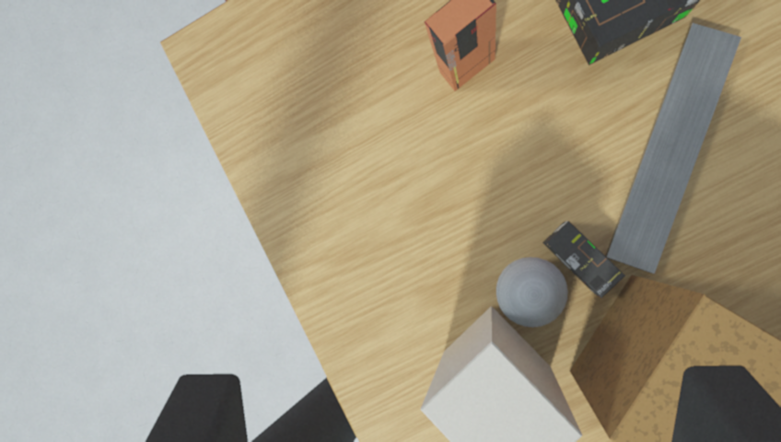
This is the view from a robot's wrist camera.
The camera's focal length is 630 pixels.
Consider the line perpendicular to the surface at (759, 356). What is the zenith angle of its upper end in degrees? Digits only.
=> 0
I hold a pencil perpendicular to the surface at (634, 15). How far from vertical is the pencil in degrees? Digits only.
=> 0
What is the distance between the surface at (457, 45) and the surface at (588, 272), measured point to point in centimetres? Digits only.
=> 17.2
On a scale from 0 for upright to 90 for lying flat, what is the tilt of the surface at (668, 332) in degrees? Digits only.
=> 0
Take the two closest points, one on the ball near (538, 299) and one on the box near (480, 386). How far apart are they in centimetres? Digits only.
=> 0.5
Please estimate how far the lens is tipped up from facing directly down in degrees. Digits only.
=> 9
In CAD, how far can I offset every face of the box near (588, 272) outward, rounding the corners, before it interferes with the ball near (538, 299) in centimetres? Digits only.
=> 0.6
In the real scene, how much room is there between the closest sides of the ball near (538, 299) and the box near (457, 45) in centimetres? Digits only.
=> 13.1
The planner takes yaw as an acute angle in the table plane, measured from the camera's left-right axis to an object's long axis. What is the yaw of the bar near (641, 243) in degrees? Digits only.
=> 70
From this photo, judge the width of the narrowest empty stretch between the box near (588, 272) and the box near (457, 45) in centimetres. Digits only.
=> 12.4
